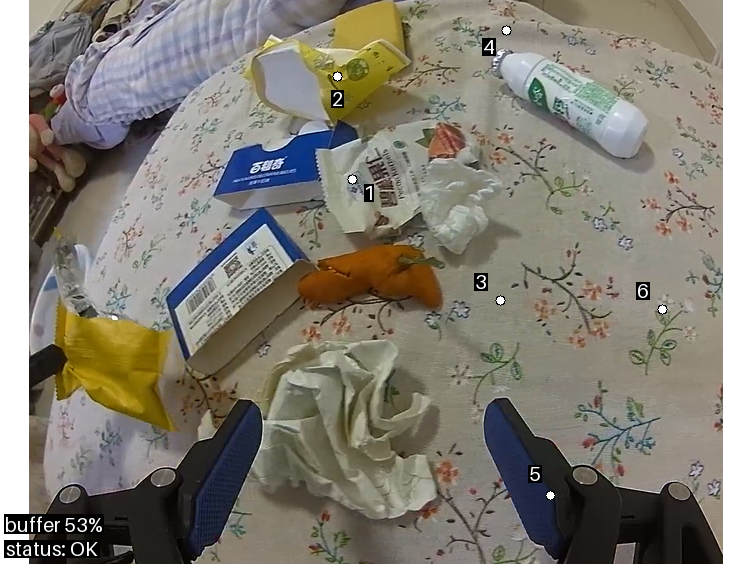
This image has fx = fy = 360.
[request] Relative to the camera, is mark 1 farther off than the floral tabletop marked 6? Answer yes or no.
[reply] Yes.
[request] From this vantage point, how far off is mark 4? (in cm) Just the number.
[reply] 24.9
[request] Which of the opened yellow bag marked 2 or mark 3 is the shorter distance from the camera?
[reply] mark 3
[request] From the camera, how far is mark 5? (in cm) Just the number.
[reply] 6.2
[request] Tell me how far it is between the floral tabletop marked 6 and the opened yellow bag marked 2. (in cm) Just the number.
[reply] 23.3
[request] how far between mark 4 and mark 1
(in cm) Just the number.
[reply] 21.5
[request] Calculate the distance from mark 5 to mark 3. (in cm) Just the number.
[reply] 11.7
